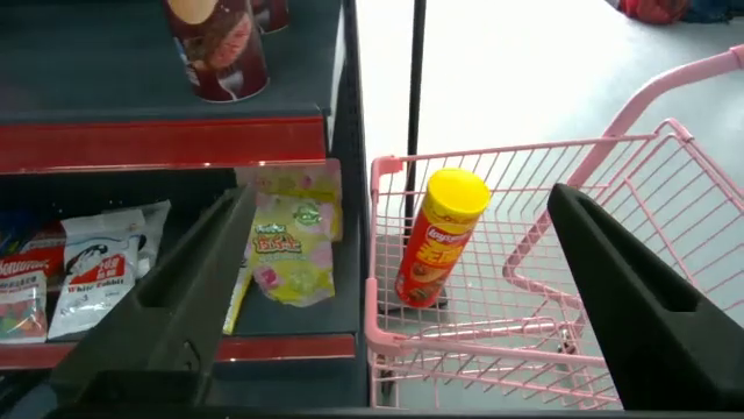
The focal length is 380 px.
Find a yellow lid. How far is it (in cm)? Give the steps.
Location: (458, 190)
Edge pixels: (431, 176), (486, 204)
Size in pixels = sqrt((486 - 431)^2 + (204 - 176)^2) = 62 px
True size ≈ 6.6 cm
Depth = focal length * true size / size in pixels = 380 * 6.6 / 62 = 40.5 cm
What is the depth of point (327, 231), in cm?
55.4
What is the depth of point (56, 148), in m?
0.321
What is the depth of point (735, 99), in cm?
209.5
